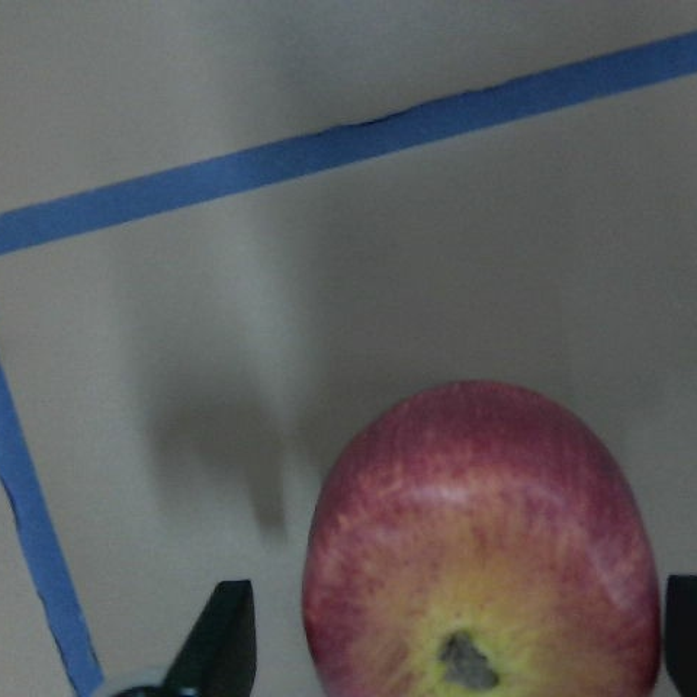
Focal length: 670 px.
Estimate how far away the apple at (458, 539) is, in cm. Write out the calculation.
True size ≈ 7.0 cm
Opposite edges: (310, 539), (648, 539)
Apparent size = 648 - 310 = 338 px
Distance = focal length · true size / apparent size = 670 · 7.0 / 338 = 13.9 cm
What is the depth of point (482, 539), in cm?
12.8
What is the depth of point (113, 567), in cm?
18.5
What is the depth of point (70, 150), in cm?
17.0
